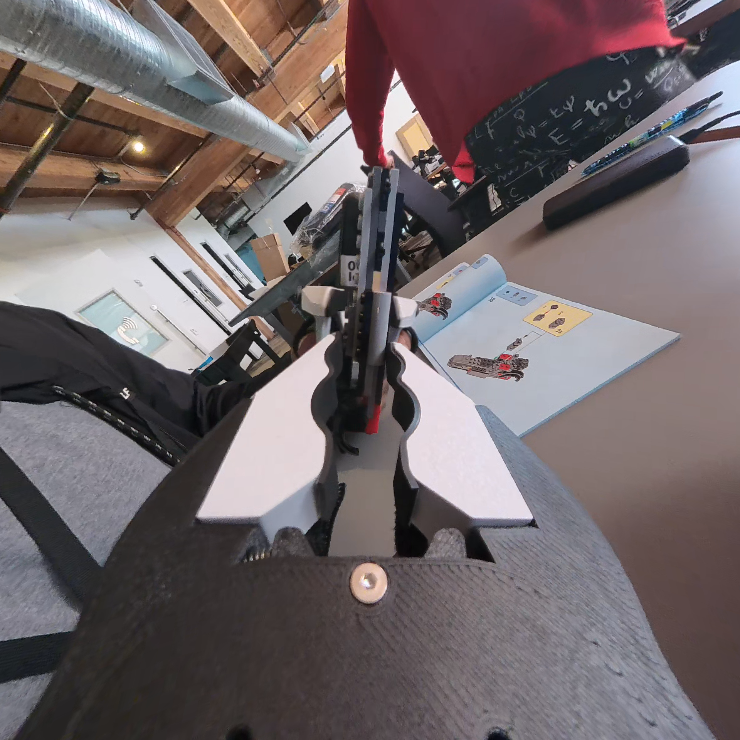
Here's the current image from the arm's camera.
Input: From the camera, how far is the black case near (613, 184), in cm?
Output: roughly 33.7 centimeters
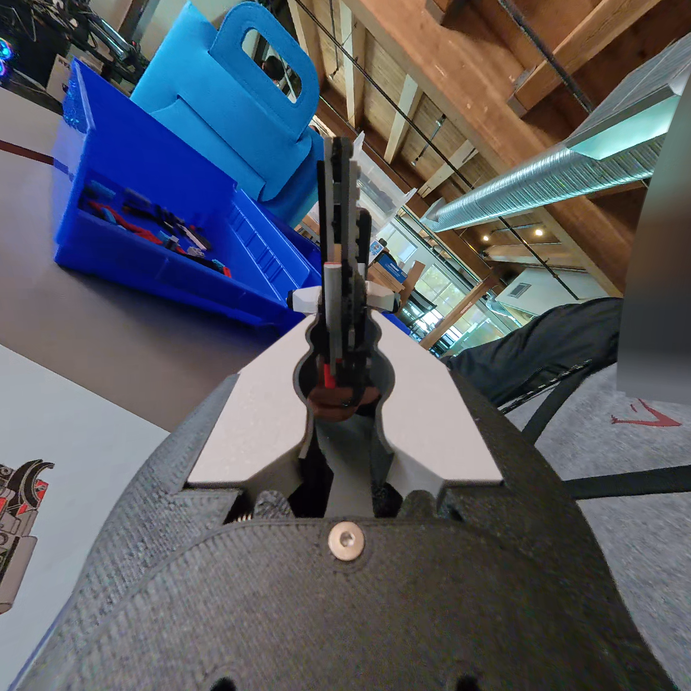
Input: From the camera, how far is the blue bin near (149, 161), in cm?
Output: roughly 40.6 centimeters
